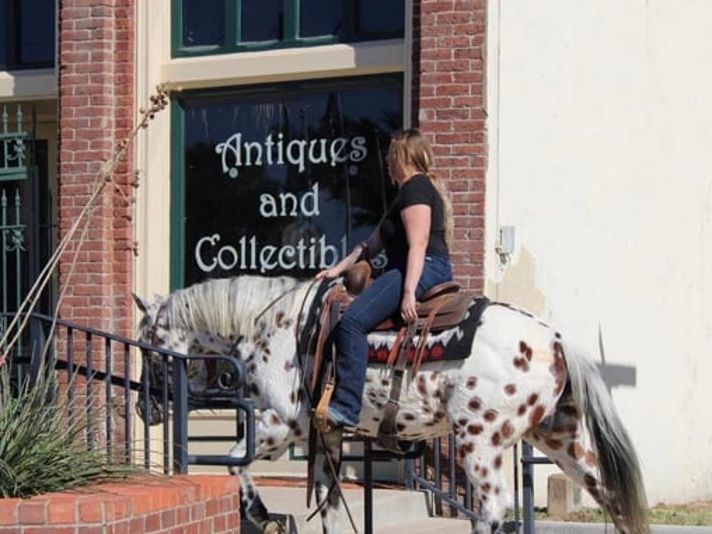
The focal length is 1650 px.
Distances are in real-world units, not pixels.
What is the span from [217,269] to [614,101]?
3.52 metres

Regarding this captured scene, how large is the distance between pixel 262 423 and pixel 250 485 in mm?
370

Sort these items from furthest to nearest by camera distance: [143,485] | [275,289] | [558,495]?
1. [558,495]
2. [275,289]
3. [143,485]

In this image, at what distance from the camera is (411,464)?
12.1 meters

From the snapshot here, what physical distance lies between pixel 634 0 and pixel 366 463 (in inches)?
207

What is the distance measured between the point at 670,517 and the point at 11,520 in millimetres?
6597

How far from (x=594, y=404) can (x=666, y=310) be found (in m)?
4.77

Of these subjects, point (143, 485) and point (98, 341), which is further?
point (98, 341)

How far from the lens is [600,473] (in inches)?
375

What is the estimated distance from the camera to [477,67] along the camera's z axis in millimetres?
12389

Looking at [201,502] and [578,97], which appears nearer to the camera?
[201,502]

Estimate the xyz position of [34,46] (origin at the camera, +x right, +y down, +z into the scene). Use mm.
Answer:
(-2889, -1978, 14802)

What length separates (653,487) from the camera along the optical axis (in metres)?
13.6

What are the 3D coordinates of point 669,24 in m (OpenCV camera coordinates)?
(2.60, -2.01, 13.88)

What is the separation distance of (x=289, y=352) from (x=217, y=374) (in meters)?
0.78

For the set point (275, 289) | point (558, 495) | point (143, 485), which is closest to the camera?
point (143, 485)

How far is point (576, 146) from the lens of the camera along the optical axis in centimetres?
1292

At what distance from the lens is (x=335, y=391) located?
9.33 m

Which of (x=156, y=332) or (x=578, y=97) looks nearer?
(x=156, y=332)

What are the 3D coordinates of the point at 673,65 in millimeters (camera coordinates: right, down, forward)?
(2648, -1684, 13940)

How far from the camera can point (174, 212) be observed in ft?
46.0

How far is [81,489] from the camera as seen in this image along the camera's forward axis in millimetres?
7916

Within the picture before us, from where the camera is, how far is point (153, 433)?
1376 centimetres
